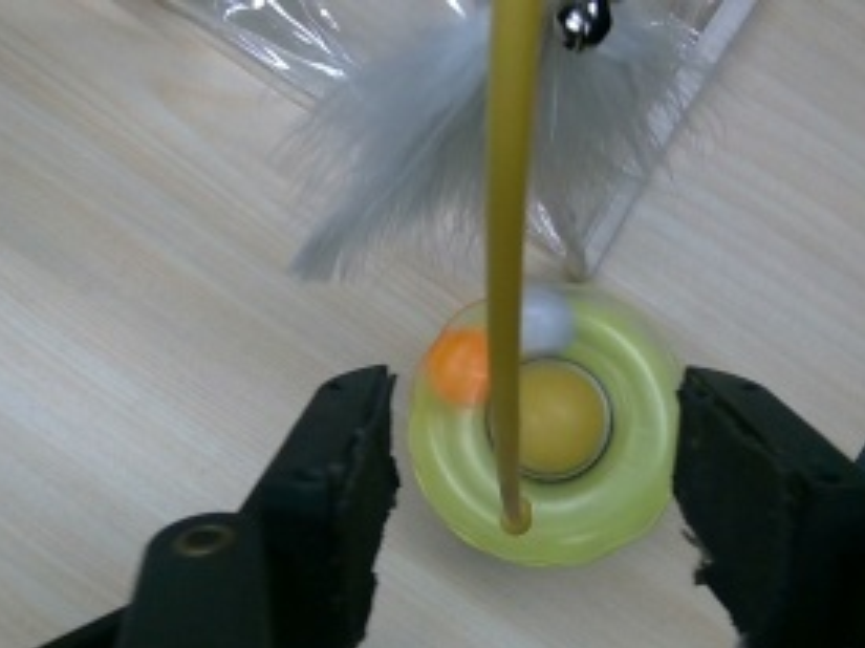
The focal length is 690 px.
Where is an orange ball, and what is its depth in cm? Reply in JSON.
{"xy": [457, 353], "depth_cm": 20.4}
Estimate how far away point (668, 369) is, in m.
0.21
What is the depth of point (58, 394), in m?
0.25
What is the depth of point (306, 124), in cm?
26.0
